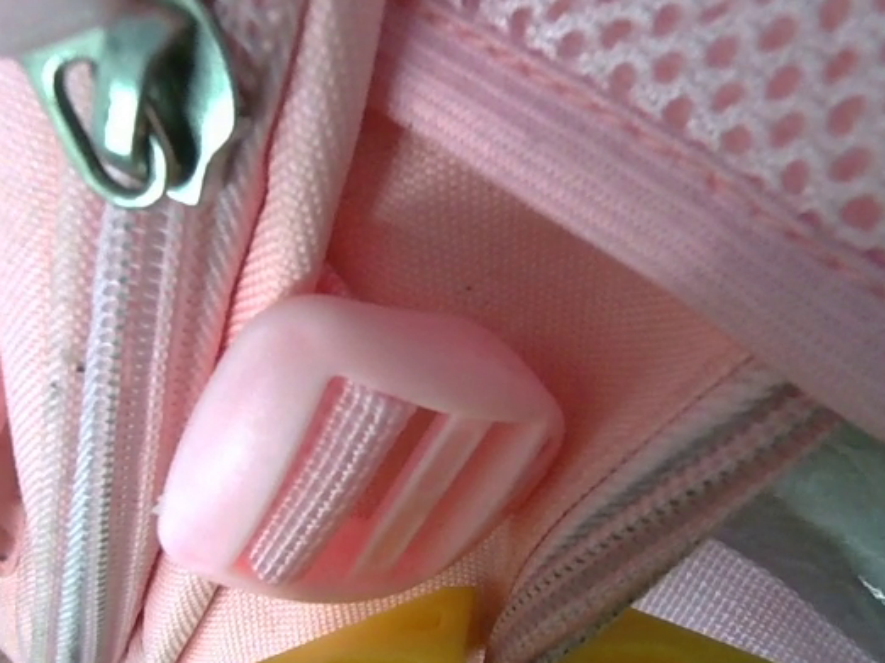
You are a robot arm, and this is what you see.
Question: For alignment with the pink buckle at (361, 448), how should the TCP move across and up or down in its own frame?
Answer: 15 mm left and 34 mm up should do it.

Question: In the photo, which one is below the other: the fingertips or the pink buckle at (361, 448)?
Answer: In the photo, the fingertips are below the pink buckle at (361, 448).

